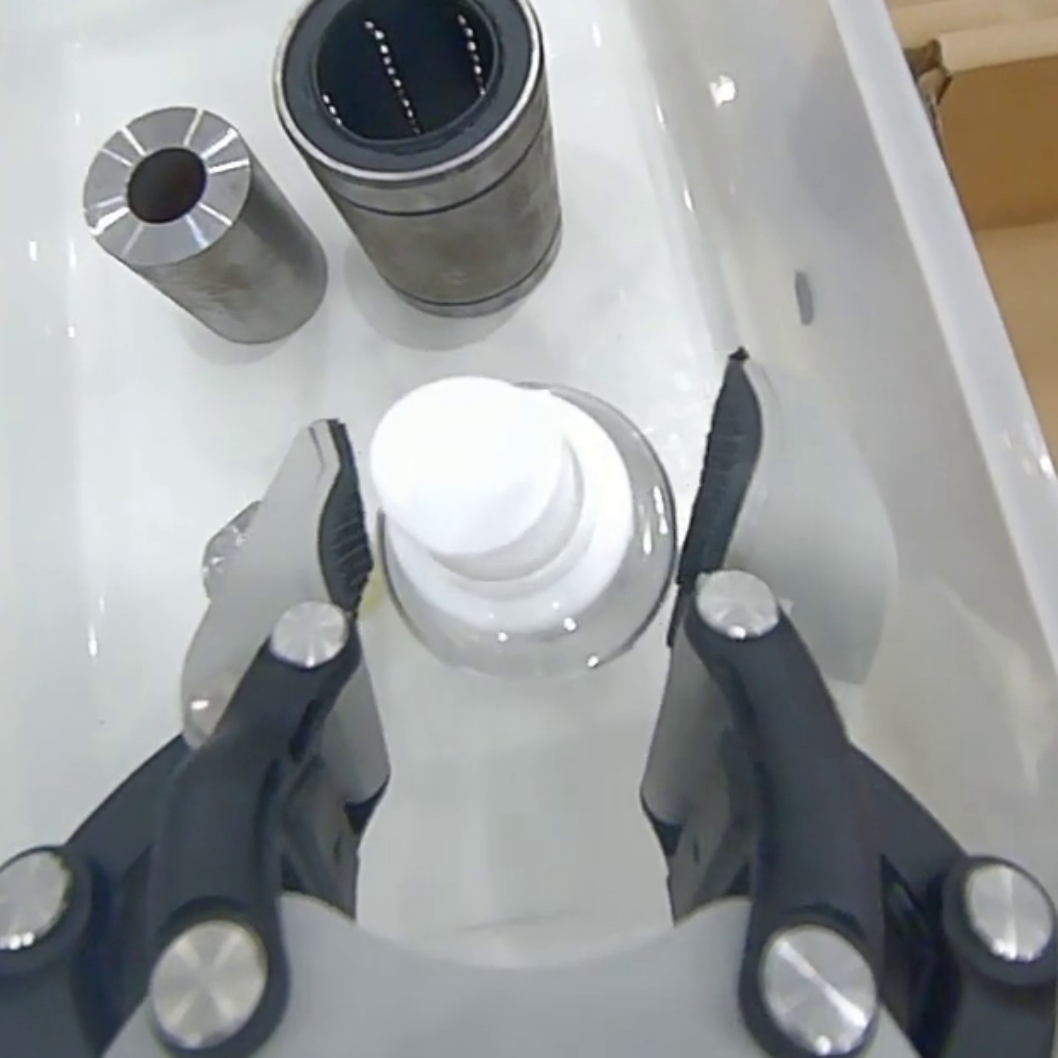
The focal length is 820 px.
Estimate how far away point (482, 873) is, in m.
0.186
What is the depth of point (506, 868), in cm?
18.6
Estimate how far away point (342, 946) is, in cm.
6.0
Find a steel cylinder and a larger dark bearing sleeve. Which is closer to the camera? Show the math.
Steel cylinder: at (213, 238), depth ≈ 16.9 cm
Larger dark bearing sleeve: at (439, 159), depth ≈ 14.6 cm
Compare the depths: 14.6 < 16.9
Closer: larger dark bearing sleeve
